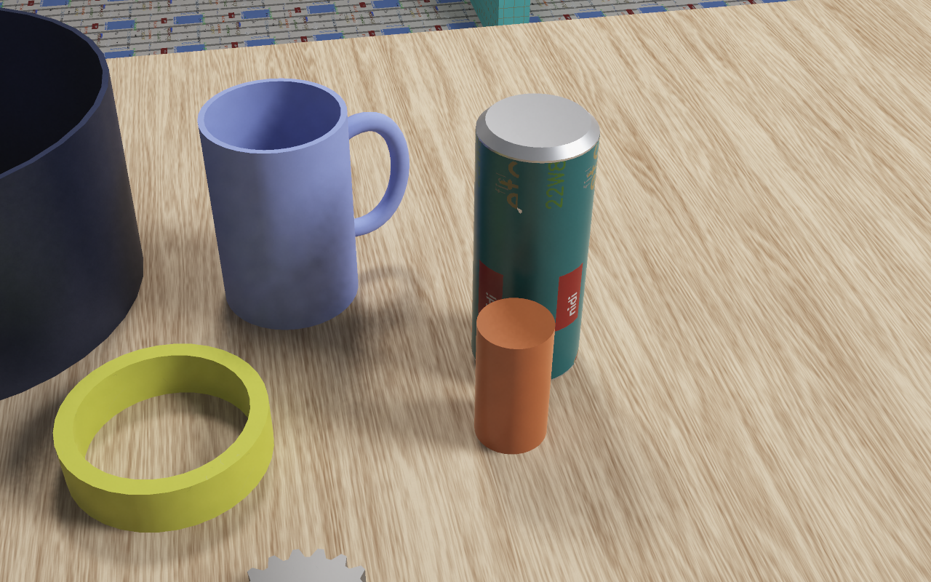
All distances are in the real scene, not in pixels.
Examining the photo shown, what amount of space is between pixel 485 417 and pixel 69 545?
0.183 metres

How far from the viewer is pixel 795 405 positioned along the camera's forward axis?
52.9 centimetres

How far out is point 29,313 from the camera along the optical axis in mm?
511

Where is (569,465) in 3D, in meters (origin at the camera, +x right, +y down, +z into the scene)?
(0.047, 0.078, 0.498)

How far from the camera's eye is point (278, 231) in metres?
0.529

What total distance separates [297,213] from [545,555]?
0.641 ft

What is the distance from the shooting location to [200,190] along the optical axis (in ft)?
2.185

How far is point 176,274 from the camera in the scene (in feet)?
1.976

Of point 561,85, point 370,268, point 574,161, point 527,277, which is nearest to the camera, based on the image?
point 574,161

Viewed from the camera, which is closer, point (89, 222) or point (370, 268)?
point (89, 222)

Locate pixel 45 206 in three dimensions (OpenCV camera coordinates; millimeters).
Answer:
(-186, -37, 491)

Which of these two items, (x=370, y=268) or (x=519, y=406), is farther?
(x=370, y=268)

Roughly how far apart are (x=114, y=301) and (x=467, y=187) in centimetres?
22.0

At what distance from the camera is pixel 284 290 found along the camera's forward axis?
1.811 feet

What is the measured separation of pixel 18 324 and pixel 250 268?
10.9cm

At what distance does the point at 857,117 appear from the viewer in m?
0.741

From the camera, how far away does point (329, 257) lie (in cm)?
55.2
